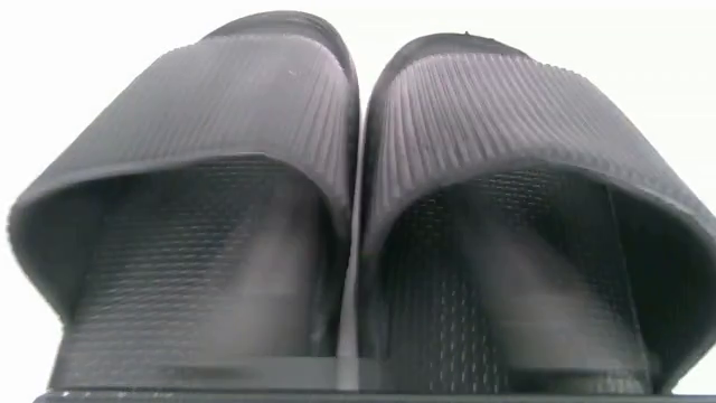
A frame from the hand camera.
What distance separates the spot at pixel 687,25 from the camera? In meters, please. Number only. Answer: 0.161
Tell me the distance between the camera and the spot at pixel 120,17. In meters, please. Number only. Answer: 0.179
